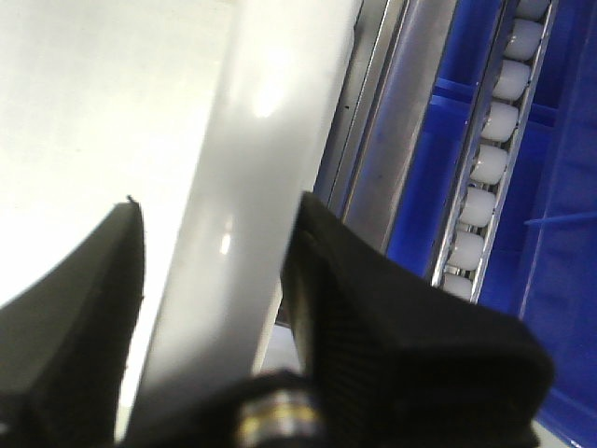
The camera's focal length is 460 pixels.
the depth at the point at (431,35)?
[A] 0.150 m
[B] 0.219 m
[C] 0.319 m
[C] 0.319 m
Depth to the point at (300,217), please.
[A] 0.110 m
[B] 0.068 m
[A] 0.110 m
What's the camera depth reading for the point at (178,163)?
[A] 0.451 m
[B] 0.282 m
[C] 0.176 m
[B] 0.282 m
What's the 3D distance the point at (431,35) to the point at (342,303)?
[A] 1.015 m
[B] 0.289 m
[C] 0.542 m
[D] 1.900 m
[B] 0.289 m
Is the point at (418,22) nearer than 0.46 m to the camera or not?
[A] No
[B] Yes
[B] Yes
The point at (221,227) is how far from the camera?
[A] 0.058 m
[B] 0.029 m
[C] 0.041 m
[D] 0.083 m
[D] 0.083 m
In terms of distance to the camera, which is greater: the point at (342,303) or the point at (585,140)?
[A] the point at (342,303)
[B] the point at (585,140)
[B] the point at (585,140)
